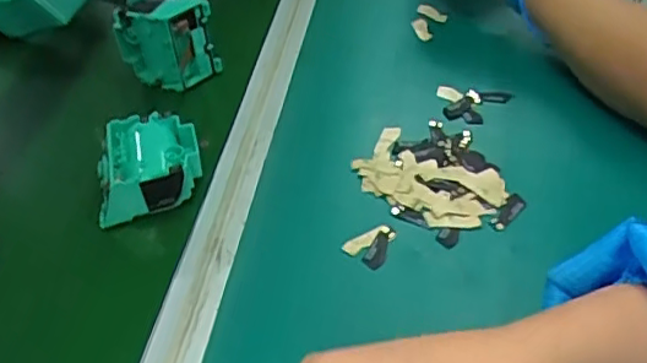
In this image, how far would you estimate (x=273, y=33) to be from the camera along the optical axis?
62.8cm

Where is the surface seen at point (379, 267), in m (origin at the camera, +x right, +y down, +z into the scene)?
(0.037, 0.057, 0.449)

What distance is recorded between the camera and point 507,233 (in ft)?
1.514

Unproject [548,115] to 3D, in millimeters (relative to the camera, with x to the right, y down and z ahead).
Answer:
(172, -50, 524)

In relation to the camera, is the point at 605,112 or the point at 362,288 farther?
the point at 605,112

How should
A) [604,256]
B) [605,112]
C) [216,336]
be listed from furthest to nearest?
[605,112] > [216,336] > [604,256]

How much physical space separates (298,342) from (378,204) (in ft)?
0.402

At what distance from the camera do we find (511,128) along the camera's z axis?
1.722ft

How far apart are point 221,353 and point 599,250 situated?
0.220 meters

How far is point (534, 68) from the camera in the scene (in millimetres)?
572

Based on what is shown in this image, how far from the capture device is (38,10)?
664 mm

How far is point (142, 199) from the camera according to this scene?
483 millimetres

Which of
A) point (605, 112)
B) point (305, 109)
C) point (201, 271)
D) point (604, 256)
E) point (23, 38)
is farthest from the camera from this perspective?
point (23, 38)

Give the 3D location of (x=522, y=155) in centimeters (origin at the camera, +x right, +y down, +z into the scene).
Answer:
(15.4, -2.0, 53.0)

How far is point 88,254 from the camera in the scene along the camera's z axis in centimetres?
48.1

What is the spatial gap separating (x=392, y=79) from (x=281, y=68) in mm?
99

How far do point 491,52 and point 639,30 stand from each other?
4.62 inches

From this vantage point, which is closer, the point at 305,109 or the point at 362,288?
the point at 362,288

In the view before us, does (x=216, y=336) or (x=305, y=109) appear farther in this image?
(x=305, y=109)

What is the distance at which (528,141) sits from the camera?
524mm

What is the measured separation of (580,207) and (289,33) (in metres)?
0.300

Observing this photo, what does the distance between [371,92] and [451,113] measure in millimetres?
79

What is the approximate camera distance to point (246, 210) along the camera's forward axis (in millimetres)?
496
